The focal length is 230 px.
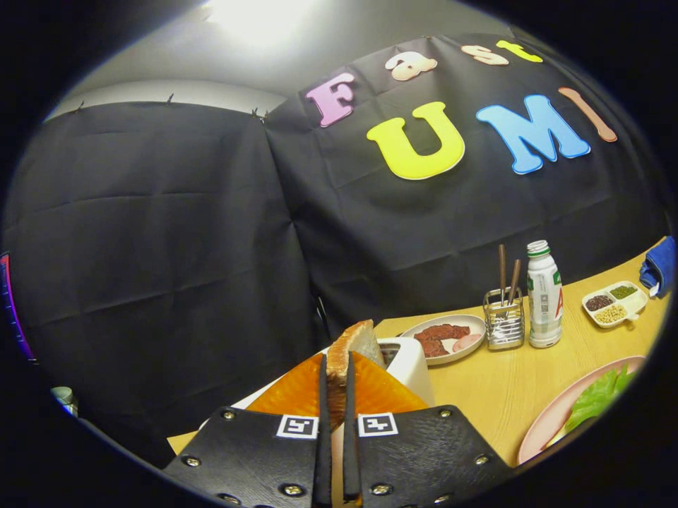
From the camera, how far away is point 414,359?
0.508 feet

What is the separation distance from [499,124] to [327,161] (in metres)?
0.63

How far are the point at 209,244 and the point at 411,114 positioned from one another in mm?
792

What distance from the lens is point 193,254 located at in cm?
53.9

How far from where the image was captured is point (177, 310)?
46.0 centimetres

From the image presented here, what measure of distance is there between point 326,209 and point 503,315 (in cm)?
64.2

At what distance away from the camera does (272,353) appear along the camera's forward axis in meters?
0.63

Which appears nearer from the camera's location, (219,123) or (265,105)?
(219,123)

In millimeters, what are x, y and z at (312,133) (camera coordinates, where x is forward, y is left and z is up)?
(788, 106, 555)

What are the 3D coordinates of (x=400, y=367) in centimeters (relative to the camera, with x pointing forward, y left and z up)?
(14.5, -4.6, -9.6)

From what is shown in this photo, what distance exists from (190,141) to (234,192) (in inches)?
12.19

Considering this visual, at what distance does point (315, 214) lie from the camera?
2.618ft

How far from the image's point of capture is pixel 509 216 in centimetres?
49.0

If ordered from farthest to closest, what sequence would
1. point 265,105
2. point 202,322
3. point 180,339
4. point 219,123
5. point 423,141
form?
point 265,105, point 219,123, point 423,141, point 202,322, point 180,339

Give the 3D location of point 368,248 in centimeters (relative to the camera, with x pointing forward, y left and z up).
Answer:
(72.2, -9.3, 2.2)

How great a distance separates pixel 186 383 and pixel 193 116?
107.3 centimetres

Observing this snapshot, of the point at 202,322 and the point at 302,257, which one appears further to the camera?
the point at 302,257

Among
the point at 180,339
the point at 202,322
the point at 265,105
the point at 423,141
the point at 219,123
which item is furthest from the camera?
the point at 265,105

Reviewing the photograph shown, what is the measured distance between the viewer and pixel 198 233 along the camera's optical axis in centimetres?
56.5

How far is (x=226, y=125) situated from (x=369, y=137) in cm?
59.9

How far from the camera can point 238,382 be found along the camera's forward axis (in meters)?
0.51

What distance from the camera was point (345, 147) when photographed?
728 mm
